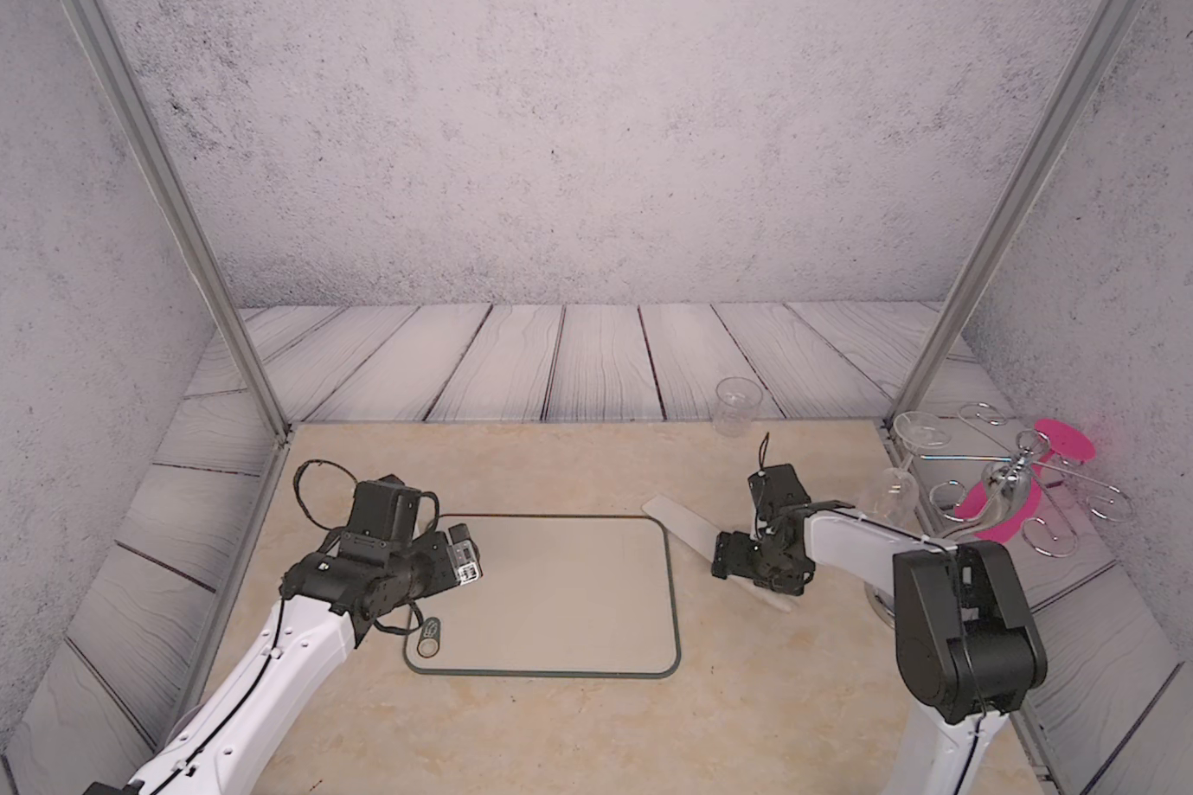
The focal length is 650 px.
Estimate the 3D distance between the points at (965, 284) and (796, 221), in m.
0.30
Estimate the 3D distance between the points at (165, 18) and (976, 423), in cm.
111.1
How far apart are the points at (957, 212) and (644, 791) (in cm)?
93.0
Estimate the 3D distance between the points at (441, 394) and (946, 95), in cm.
87.9
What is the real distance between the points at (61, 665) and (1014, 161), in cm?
136.0
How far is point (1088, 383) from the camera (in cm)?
83.0
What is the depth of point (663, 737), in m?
0.87
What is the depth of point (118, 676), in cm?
82.9
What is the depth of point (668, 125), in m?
0.87
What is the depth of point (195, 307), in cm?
101.3
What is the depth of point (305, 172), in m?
0.92
